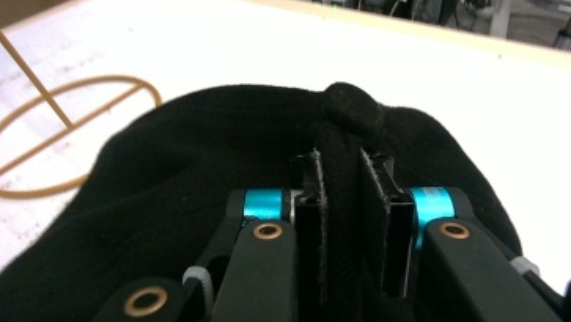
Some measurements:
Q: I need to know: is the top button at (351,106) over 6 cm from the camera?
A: Yes.
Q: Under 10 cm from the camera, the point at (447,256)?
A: Yes.
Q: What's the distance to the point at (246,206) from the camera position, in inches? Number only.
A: 3.3
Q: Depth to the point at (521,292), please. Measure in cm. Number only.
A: 5.1
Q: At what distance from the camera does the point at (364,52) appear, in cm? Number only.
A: 35.0
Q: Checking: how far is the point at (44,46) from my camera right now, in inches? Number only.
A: 17.8
